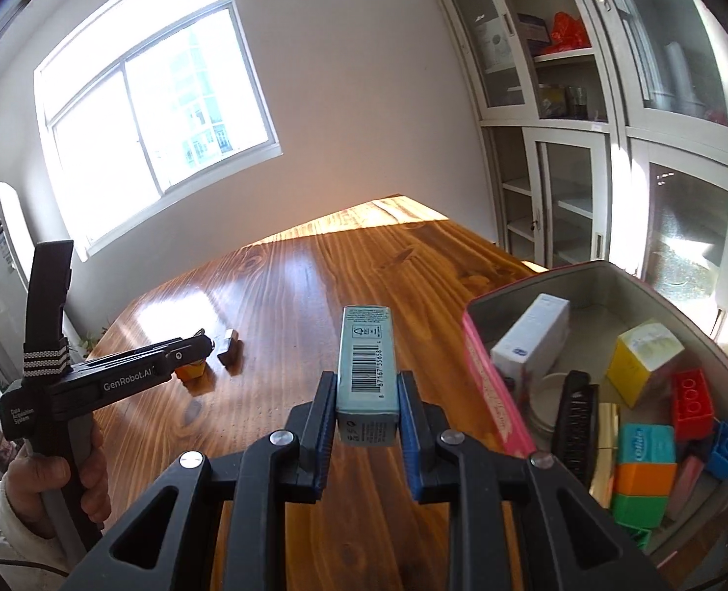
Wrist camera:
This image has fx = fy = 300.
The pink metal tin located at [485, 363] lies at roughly 19.0 cm from the camera.
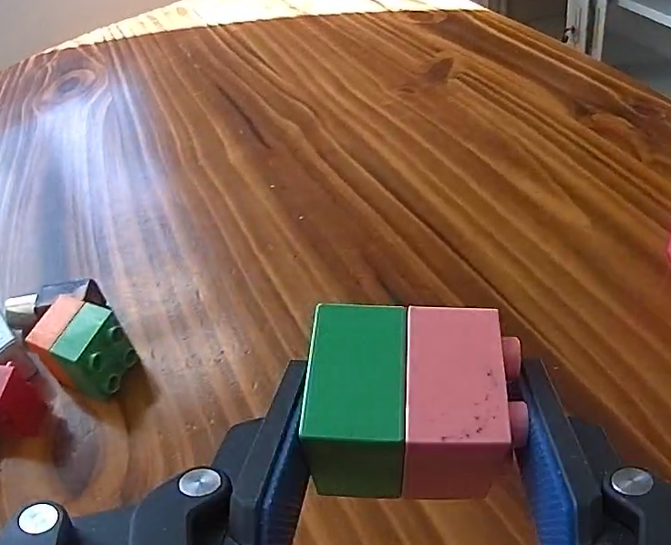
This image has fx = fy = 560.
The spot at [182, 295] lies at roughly 29.0 cm from the camera.
